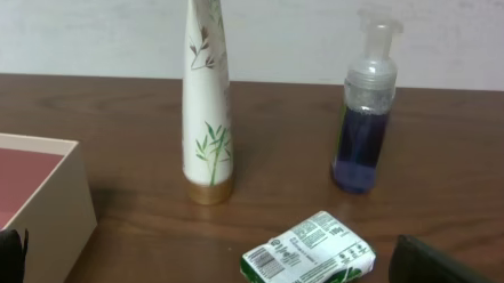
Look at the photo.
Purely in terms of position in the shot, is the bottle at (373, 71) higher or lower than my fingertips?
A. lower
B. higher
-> B.
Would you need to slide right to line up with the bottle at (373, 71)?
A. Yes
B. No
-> A.
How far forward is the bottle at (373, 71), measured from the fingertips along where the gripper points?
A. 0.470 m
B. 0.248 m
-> B.
